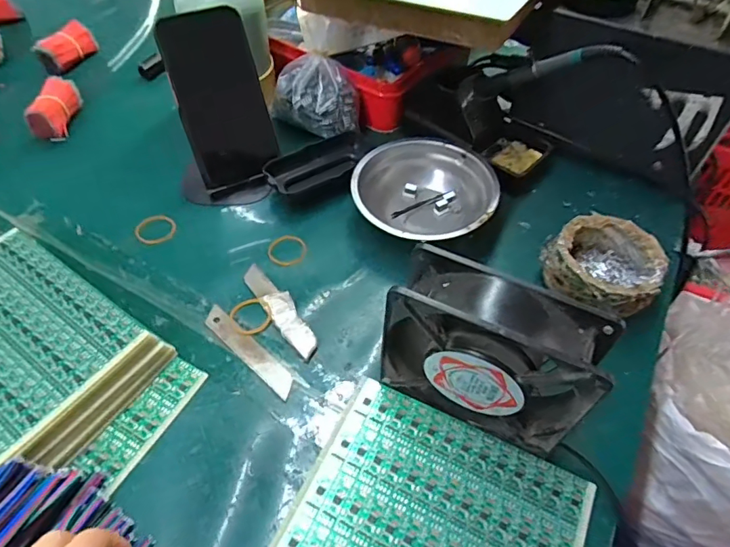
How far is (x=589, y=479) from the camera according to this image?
0.307 meters

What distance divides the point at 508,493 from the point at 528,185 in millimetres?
297

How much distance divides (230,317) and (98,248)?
0.470 feet

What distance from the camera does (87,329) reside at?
332 millimetres

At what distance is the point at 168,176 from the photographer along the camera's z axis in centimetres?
48.3

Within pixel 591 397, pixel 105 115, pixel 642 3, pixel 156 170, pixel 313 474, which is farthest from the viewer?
pixel 105 115

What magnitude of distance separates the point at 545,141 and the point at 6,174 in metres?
0.545

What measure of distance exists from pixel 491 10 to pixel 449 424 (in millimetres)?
308

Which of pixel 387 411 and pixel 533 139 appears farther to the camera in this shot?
pixel 533 139

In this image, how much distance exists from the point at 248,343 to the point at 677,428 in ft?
1.884

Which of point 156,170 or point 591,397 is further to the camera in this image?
point 156,170

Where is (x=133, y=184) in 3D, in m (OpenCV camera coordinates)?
(-0.229, -0.088, 0.477)

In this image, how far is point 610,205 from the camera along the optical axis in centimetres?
46.6

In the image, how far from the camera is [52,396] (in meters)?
0.304

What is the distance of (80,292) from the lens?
0.350 metres

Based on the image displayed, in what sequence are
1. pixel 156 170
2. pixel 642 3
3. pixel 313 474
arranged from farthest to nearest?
pixel 156 170
pixel 642 3
pixel 313 474

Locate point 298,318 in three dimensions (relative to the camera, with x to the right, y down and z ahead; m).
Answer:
(-0.052, 0.035, 0.377)

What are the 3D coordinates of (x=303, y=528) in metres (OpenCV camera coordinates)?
(-0.037, 0.154, 0.292)

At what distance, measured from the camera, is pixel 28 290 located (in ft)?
1.153

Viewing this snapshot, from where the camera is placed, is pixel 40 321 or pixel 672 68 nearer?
pixel 40 321

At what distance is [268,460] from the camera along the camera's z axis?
31.5 centimetres

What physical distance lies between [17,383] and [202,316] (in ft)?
0.407

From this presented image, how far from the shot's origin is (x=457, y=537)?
289 mm
